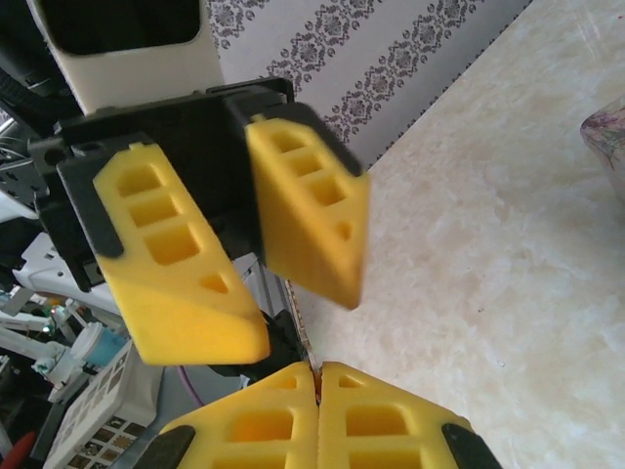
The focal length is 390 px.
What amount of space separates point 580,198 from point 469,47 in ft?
1.57

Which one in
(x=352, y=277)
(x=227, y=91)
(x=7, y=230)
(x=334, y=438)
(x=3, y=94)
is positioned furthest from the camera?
(x=7, y=230)

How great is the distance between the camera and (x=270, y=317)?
63.0 centimetres

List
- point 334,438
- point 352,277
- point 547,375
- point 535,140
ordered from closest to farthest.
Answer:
point 334,438 → point 352,277 → point 547,375 → point 535,140

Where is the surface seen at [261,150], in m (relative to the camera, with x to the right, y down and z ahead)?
(-0.016, -0.027, 0.116)

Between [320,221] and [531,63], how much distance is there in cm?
58.5

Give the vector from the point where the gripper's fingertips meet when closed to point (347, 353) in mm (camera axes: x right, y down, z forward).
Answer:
(41, 101, 365)

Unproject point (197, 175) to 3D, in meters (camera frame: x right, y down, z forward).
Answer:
(-0.042, -0.023, 0.142)

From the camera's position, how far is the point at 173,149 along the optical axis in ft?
0.43

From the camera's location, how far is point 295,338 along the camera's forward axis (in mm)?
535

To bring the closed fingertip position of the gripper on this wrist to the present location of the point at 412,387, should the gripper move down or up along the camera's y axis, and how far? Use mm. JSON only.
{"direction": "down", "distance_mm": 108}

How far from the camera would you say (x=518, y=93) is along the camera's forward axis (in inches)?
20.44

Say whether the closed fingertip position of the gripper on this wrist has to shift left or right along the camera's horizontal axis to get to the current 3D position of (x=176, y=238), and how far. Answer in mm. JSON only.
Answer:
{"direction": "left", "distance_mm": 34}

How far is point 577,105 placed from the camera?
1.411ft

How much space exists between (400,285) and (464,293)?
0.281ft

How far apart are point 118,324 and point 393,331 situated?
701mm

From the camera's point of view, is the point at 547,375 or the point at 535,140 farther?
the point at 535,140

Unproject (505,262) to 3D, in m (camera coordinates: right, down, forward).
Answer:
(0.190, 0.023, 0.378)

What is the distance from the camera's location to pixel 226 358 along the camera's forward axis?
0.296 ft

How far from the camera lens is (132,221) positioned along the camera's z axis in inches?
3.60

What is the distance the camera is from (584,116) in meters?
0.41

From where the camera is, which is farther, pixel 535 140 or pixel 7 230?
pixel 535 140

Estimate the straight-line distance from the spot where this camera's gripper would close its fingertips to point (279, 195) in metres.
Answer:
0.05

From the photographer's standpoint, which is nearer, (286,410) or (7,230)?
(286,410)

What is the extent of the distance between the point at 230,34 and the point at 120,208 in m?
0.62

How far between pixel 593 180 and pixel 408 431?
1.311 ft

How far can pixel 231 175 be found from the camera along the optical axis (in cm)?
14.9
